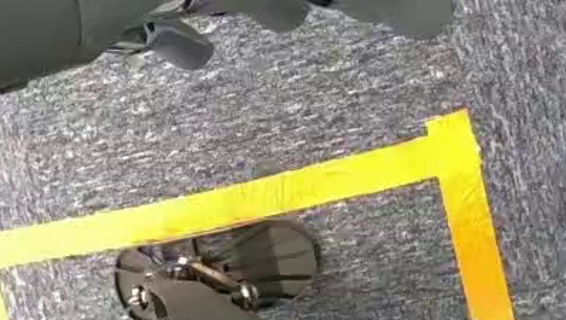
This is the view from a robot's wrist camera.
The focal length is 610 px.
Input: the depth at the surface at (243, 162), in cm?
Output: approx. 59.4 cm
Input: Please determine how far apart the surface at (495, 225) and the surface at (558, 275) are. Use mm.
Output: approx. 73 mm
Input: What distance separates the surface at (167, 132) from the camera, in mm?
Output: approx. 602 mm
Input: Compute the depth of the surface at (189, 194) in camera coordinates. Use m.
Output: approx. 0.601 m
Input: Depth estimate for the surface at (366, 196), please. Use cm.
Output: approx. 58.3 cm
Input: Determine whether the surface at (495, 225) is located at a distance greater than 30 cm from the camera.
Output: yes
